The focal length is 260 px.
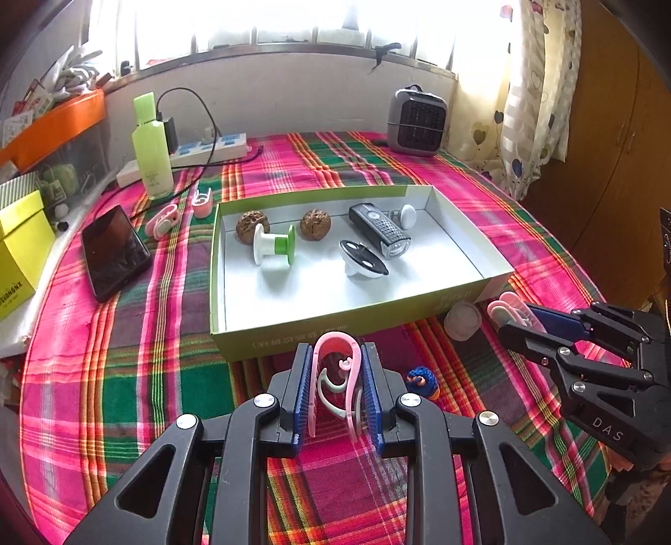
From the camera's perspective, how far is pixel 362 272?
19.1 cm

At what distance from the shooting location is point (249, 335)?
5.36 inches

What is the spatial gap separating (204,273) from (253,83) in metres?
0.503

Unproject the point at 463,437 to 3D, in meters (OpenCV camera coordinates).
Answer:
(0.039, 0.046, 0.061)

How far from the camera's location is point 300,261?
0.724ft

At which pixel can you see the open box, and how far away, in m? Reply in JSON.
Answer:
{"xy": [357, 321], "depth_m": 0.157}

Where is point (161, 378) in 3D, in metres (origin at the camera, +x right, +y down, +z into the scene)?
(-0.120, 0.065, 0.141)

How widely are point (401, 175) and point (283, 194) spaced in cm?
22.0

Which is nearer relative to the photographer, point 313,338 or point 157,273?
point 313,338

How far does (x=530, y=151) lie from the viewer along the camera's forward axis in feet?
1.547

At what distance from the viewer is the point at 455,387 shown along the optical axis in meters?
0.156

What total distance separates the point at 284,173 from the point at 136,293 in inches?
9.54

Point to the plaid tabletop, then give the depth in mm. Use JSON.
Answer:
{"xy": [126, 377], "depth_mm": 134}

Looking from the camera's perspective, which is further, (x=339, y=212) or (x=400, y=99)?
(x=400, y=99)

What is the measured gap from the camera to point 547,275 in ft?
0.809

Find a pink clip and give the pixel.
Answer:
(334, 380)

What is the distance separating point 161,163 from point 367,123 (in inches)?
20.92

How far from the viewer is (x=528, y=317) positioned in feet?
0.451

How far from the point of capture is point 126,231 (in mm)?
220

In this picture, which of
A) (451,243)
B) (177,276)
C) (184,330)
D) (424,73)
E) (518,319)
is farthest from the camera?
(424,73)
